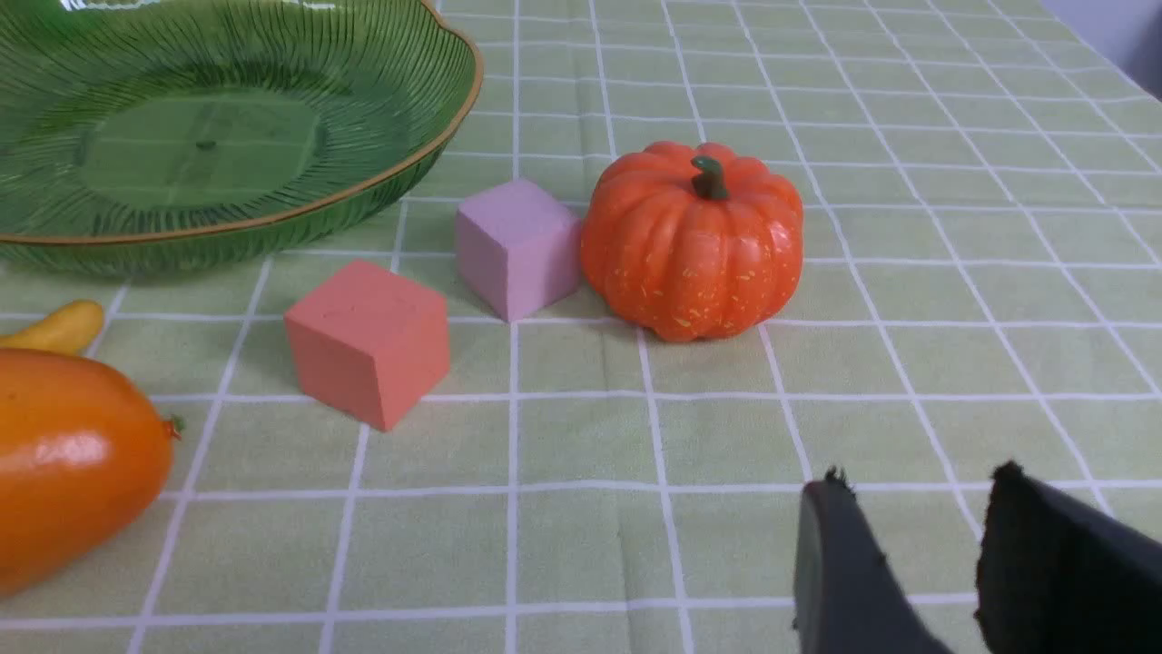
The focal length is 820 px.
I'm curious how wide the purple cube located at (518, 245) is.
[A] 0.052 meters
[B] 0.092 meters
A
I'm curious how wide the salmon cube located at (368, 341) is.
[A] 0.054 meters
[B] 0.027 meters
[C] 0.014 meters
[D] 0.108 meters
A
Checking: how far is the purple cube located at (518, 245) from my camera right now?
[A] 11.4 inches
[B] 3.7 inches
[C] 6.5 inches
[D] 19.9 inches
A
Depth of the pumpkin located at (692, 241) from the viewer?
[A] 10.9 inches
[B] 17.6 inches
A
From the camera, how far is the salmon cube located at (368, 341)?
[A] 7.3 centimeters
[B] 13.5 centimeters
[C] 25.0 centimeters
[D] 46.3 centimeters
C
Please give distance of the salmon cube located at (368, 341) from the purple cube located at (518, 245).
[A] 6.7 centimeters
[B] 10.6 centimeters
A
